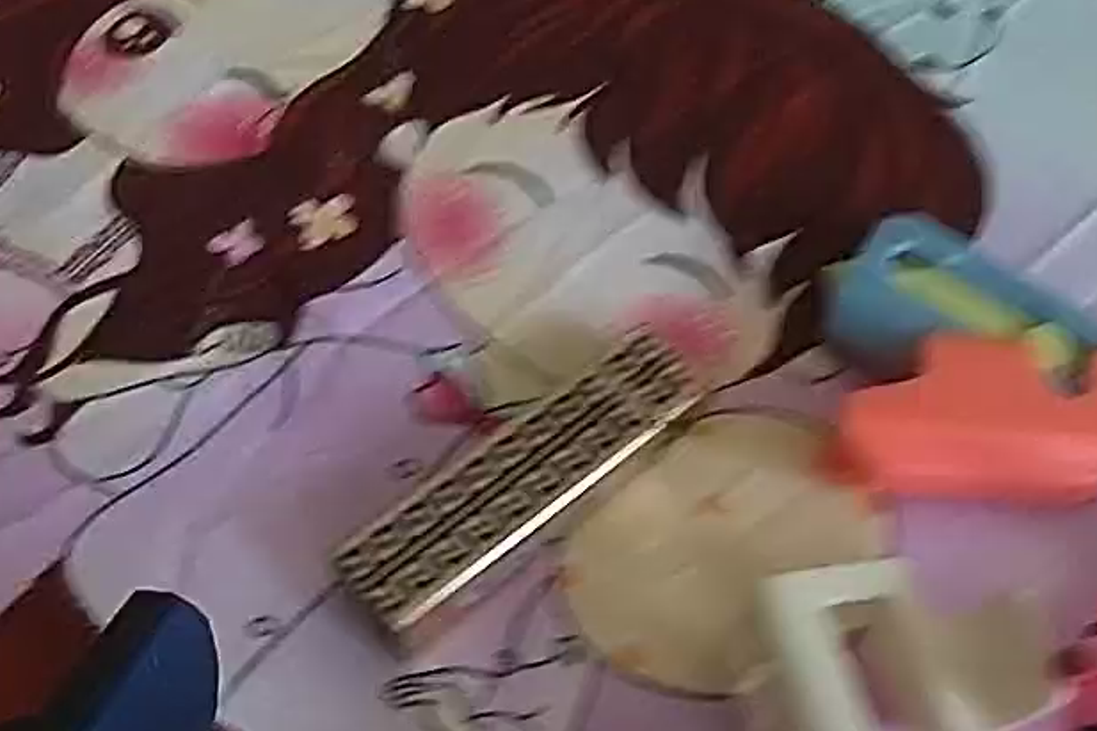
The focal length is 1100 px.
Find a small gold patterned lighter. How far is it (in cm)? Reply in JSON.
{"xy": [416, 566], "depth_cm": 18.2}
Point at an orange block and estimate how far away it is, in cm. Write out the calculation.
Position in the image: (980, 422)
Edges: (993, 498), (1002, 340)
Size in pixels = √((1002 - 993)² + (498 - 340)²) = 158 px
Real size ≈ 3.2 cm
Depth = focal length · real size / size in pixels = 1100 · 3.2 / 158 = 22.3 cm
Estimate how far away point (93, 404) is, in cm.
20.1
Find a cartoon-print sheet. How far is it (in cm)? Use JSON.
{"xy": [308, 68], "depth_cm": 26.0}
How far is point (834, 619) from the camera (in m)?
0.176
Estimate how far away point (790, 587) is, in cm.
17.2
